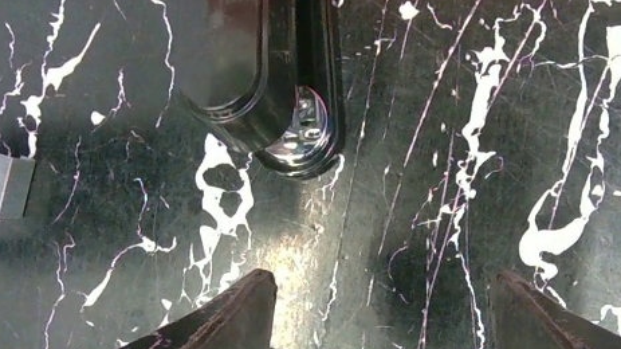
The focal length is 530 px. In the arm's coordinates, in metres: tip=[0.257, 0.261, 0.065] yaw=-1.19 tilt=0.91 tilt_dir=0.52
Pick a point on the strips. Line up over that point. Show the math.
Strips: pixel (7, 187)
Spot straight below the gripper: (411, 273)
Error right in the image ≈ -0.165 m
Error up in the image ≈ 0.036 m
Image right, in the arm's axes = (cos(yaw), sin(yaw)) = (cos(-1.19), sin(-1.19)) = (0.372, -0.928)
Image up, in the arm's axes = (-sin(yaw), cos(yaw)) = (0.928, 0.372)
Move = error right * image right + error up * image up = -0.165 * (0.372, -0.928) + 0.036 * (0.928, 0.372) = (-0.028, 0.167) m
New position = tip + move = (0.257, 0.261) + (-0.028, 0.167) = (0.229, 0.428) m
Length of the move = sqrt((-0.028)^2 + 0.167^2) = 0.169 m
Lined up before moving (within 0.02 m)? 0.169 >= 0.02, so no
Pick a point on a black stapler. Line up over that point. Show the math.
Black stapler: pixel (267, 39)
Spot straight below the gripper: (411, 273)
Error right in the image ≈ -0.027 m
Error up in the image ≈ 0.067 m
Image right, in the arm's axes = (cos(yaw), sin(yaw)) = (cos(-1.19), sin(-1.19)) = (0.372, -0.928)
Image up, in the arm's axes = (-sin(yaw), cos(yaw)) = (0.928, 0.372)
Move = error right * image right + error up * image up = -0.027 * (0.372, -0.928) + 0.067 * (0.928, 0.372) = (0.052, 0.050) m
New position = tip + move = (0.257, 0.261) + (0.052, 0.050) = (0.309, 0.311) m
Length of the move = sqrt(0.052^2 + 0.050^2) = 0.072 m
Lined up before moving (within 0.02 m)? 0.072 >= 0.02, so no
